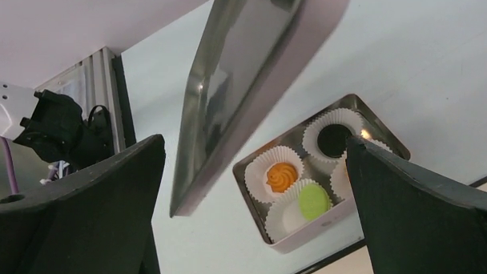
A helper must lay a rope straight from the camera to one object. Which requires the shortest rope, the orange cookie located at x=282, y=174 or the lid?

the lid

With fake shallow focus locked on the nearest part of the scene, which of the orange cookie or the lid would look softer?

the orange cookie

